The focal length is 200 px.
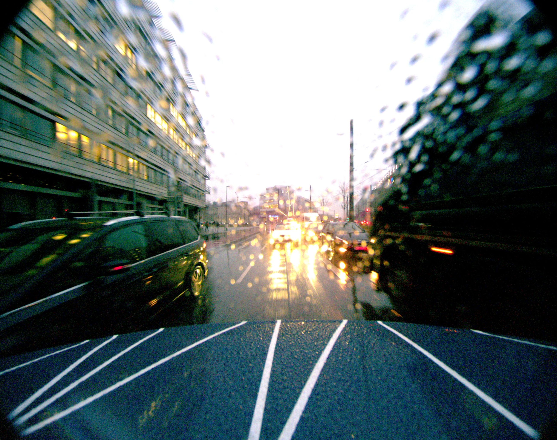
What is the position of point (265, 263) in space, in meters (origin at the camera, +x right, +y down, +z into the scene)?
(-0.57, 1.68, 7.95)

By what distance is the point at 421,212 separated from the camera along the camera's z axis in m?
2.63

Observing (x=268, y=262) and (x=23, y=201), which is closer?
(x=268, y=262)

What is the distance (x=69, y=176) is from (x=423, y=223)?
17.6m

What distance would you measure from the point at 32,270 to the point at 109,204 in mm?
17994

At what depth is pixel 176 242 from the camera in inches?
147

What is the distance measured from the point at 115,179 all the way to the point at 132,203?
4.22 metres

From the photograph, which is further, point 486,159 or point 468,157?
point 468,157

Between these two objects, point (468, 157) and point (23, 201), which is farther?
point (23, 201)

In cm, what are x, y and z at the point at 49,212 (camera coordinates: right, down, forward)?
(-1430, -58, 1217)

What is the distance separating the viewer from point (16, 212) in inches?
408

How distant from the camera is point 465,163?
85.2 inches

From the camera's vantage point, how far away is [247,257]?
30.8ft

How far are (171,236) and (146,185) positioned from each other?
65.7 feet

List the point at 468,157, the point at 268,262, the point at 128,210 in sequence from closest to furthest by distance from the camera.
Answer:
the point at 468,157 < the point at 268,262 < the point at 128,210

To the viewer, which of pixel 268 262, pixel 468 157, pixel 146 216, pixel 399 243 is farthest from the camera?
pixel 146 216

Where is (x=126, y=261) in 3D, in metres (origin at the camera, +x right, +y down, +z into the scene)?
(-1.99, 0.51, 2.54)

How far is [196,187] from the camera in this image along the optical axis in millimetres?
35301

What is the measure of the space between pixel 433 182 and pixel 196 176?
36909mm

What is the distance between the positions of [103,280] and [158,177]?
78.2ft

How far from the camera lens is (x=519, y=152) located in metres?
1.68

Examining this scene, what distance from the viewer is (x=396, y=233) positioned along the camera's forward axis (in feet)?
9.45

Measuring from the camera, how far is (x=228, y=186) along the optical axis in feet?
127
